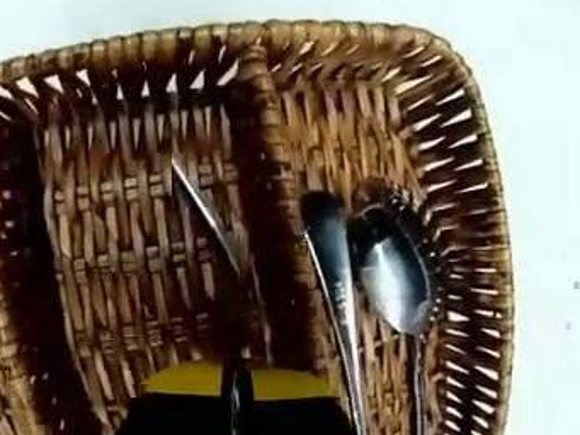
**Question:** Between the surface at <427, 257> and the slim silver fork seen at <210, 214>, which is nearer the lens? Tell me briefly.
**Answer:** Going with the slim silver fork seen at <210, 214>.

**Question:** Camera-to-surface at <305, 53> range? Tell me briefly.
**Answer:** Approximately 111 millimeters.

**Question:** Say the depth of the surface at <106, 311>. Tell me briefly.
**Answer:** It's 115 millimeters away.

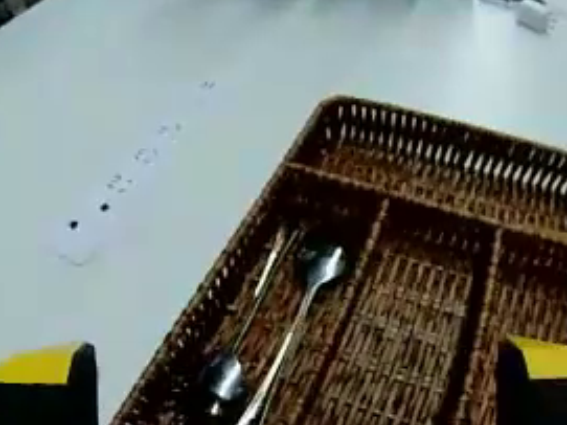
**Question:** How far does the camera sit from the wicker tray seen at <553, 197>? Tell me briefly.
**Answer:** Close to 346 millimeters.

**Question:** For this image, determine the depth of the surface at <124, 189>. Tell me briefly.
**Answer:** Around 401 millimeters.

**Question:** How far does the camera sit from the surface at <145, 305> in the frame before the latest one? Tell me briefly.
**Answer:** Approximately 120 millimeters.

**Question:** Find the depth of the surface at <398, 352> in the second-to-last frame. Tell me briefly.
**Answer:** Approximately 155 millimeters.

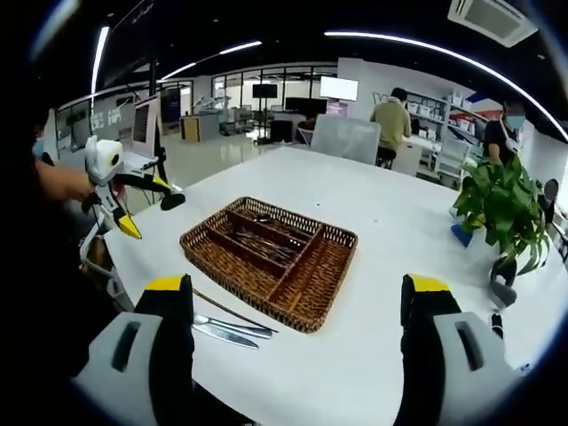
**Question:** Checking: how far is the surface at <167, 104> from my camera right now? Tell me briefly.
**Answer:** About 4472 millimeters from the camera.

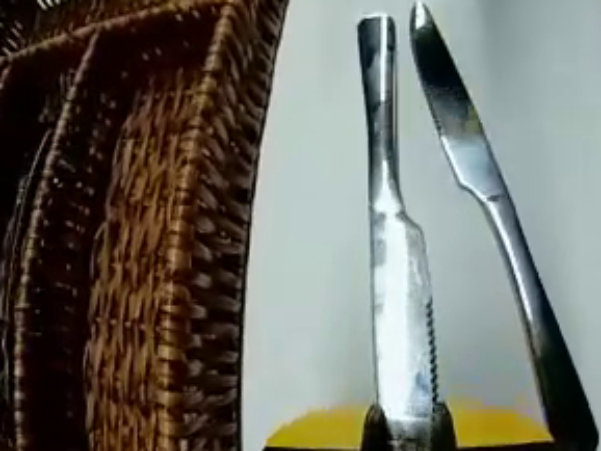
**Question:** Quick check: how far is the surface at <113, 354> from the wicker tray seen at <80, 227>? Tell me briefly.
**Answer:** Just about 62 millimeters.

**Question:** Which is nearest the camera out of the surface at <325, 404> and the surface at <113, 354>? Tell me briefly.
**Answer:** That would be the surface at <325, 404>.

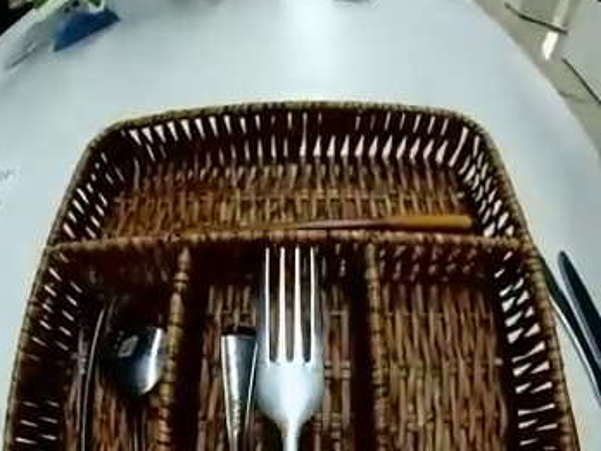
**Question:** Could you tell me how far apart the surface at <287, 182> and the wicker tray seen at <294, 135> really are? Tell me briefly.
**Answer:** Looks like 31 millimeters.

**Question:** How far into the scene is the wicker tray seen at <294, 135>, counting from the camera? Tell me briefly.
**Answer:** 233 millimeters.

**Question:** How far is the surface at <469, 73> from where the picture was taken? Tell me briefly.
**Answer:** About 344 millimeters.

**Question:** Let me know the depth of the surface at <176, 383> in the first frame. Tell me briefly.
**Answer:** 86 millimeters or so.

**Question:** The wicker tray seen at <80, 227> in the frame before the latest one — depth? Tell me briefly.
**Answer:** Roughly 198 millimeters from the viewpoint.

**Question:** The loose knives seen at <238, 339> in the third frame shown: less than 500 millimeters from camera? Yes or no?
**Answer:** Yes

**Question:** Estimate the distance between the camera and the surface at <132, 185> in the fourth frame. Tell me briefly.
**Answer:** Around 212 millimeters.

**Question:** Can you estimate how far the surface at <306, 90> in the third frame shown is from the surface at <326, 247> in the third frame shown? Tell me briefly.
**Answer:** Around 5669 millimeters.

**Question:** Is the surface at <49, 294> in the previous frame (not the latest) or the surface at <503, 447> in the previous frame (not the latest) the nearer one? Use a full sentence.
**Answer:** It's the surface at <503, 447> in the previous frame (not the latest).

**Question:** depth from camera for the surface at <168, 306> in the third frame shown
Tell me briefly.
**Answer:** Looks like 63 millimeters.

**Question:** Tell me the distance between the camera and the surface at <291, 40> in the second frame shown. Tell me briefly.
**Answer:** That's 562 millimeters.

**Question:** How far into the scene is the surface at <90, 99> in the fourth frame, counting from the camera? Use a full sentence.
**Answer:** The camera is 199 millimeters from the surface at <90, 99> in the fourth frame.

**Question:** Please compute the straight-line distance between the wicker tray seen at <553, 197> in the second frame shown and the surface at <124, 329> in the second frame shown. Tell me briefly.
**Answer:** They're about 375 millimeters apart.

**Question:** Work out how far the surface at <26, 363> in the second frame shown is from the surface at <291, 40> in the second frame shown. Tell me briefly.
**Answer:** Looks like 545 millimeters.

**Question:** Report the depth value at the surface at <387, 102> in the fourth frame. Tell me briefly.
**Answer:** It's about 180 millimeters away.

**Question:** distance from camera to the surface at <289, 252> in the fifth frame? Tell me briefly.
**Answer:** Roughly 165 millimeters from the viewpoint.

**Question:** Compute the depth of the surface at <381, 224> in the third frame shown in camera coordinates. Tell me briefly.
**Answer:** 550 millimeters, roughly.

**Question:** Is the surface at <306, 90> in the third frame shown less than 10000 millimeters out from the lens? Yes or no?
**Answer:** Yes

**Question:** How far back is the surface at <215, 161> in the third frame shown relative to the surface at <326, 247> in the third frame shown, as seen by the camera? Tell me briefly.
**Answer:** It's 2920 millimeters farther away.

